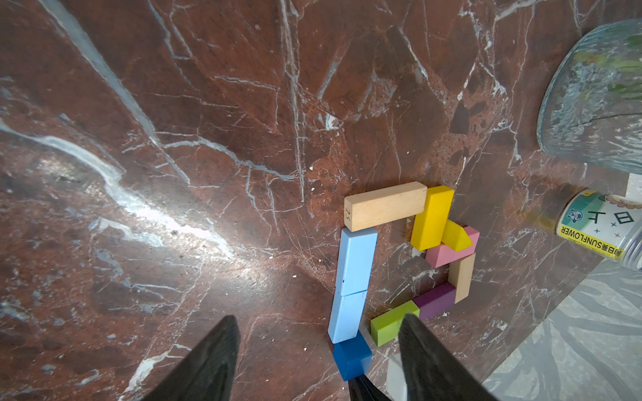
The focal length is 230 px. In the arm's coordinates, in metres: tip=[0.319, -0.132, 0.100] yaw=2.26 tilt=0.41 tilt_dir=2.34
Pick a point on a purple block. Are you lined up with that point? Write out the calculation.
Purple block: at (434, 300)
Going straight down, the gripper lands at: (272, 221)
Error right in the image ≈ 0.189 m
Error up in the image ≈ -0.142 m
Image right, in the arm's axes = (cos(yaw), sin(yaw)) = (cos(2.26), sin(2.26)) = (-0.636, 0.772)
Image up, in the arm's axes = (-sin(yaw), cos(yaw)) = (-0.772, -0.636)
Move = error right × image right + error up × image up = 0.189 × (-0.636, 0.772) + (-0.142) × (-0.772, -0.636) = (-0.011, 0.236) m
Target = tip + move = (0.319, -0.132) + (-0.011, 0.236) = (0.308, 0.104) m
Length of the move = √((-0.011)² + 0.236²) = 0.236 m
Lined up (within 0.02 m)? 0.236 ≥ 0.02, so no
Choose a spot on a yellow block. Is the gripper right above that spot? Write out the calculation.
Yellow block: at (432, 217)
Going straight down, the gripper lands at: (272, 221)
Error right in the image ≈ 0.150 m
Error up in the image ≈ -0.020 m
Image right, in the arm's axes = (cos(yaw), sin(yaw)) = (cos(2.26), sin(2.26)) = (-0.636, 0.772)
Image up, in the arm's axes = (-sin(yaw), cos(yaw)) = (-0.772, -0.636)
Move = error right × image right + error up × image up = 0.150 × (-0.636, 0.772) + (-0.020) × (-0.772, -0.636) = (-0.080, 0.129) m
Target = tip + move = (0.319, -0.132) + (-0.080, 0.129) = (0.239, -0.003) m
Length of the move = √((-0.080)² + 0.129²) = 0.152 m
Lined up (within 0.02 m)? 0.152 ≥ 0.02, so no
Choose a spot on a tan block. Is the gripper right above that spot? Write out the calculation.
Tan block: at (385, 207)
Going straight down, the gripper lands at: (272, 221)
Error right in the image ≈ 0.092 m
Error up in the image ≈ 0.000 m
Image right, in the arm's axes = (cos(yaw), sin(yaw)) = (cos(2.26), sin(2.26)) = (-0.636, 0.772)
Image up, in the arm's axes = (-sin(yaw), cos(yaw)) = (-0.772, -0.636)
Move = error right × image right + error up × image up = 0.092 × (-0.636, 0.772) + 0.000 × (-0.772, -0.636) = (-0.059, 0.071) m
Target = tip + move = (0.319, -0.132) + (-0.059, 0.071) = (0.260, -0.061) m
Length of the move = √((-0.059)² + 0.071²) = 0.092 m
Lined up (within 0.02 m)? 0.092 ≥ 0.02, so no
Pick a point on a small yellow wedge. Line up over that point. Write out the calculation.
Small yellow wedge: at (454, 236)
Going straight down, the gripper lands at: (272, 221)
Error right in the image ≈ 0.174 m
Error up in the image ≈ -0.041 m
Image right, in the arm's axes = (cos(yaw), sin(yaw)) = (cos(2.26), sin(2.26)) = (-0.636, 0.772)
Image up, in the arm's axes = (-sin(yaw), cos(yaw)) = (-0.772, -0.636)
Move = error right × image right + error up × image up = 0.174 × (-0.636, 0.772) + (-0.041) × (-0.772, -0.636) = (-0.079, 0.160) m
Target = tip + move = (0.319, -0.132) + (-0.079, 0.160) = (0.240, 0.028) m
Length of the move = √((-0.079)² + 0.160²) = 0.178 m
Already lined up (within 0.02 m)? 0.178 ≥ 0.02, so no
